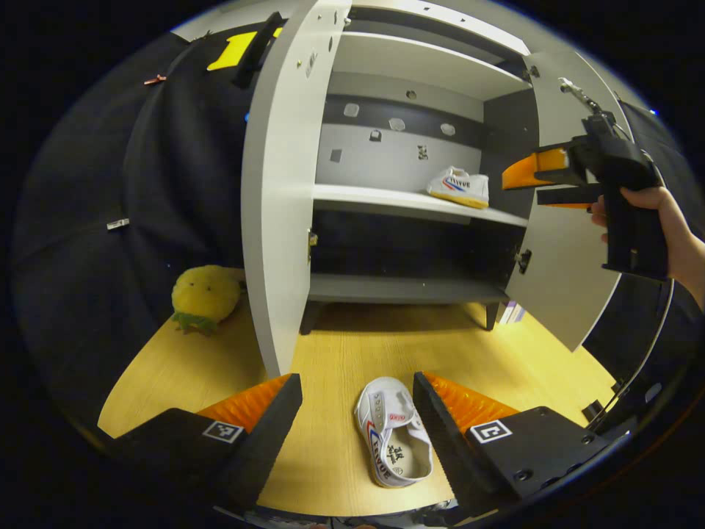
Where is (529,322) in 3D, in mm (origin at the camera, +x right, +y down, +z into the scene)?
(551, 203, 557)

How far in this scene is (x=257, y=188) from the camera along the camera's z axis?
0.135 m

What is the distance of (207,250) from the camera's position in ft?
2.568

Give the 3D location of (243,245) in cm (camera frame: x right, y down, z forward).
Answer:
(-7.6, -1.5, 15.2)

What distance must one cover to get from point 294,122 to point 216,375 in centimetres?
46.1

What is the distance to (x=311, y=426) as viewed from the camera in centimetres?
27.0

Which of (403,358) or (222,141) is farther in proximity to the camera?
(222,141)

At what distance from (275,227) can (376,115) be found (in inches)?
23.19

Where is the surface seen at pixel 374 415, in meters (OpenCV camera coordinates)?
(0.029, 0.234, 0.257)

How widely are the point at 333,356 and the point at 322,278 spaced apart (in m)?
0.182

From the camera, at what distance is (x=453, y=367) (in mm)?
405

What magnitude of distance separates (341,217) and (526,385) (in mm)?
683

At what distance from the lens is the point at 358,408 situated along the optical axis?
0.295 meters

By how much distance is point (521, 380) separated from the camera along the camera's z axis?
34.7 centimetres

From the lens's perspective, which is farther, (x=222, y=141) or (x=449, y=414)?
(x=222, y=141)

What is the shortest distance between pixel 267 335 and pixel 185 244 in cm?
82.1

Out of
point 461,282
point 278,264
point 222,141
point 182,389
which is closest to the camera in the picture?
point 278,264

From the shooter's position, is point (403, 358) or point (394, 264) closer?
point (403, 358)

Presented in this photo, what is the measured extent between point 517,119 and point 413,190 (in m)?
0.412

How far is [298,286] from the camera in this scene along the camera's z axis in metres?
0.316

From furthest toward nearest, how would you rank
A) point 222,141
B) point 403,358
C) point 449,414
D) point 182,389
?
point 222,141 → point 403,358 → point 182,389 → point 449,414

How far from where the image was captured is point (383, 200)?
0.379m

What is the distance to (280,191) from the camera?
0.179 meters
